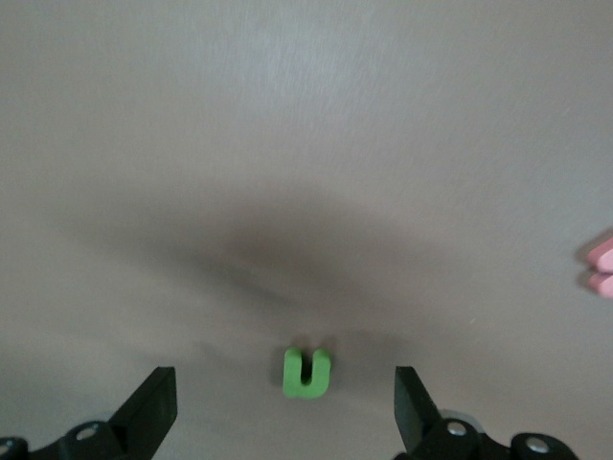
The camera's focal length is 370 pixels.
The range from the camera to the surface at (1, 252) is 17.3 centimeters.
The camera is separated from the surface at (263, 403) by 19.8 centimeters.
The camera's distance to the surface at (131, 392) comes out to 19.3 centimeters.
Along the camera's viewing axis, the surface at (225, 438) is 20.2 centimeters out.
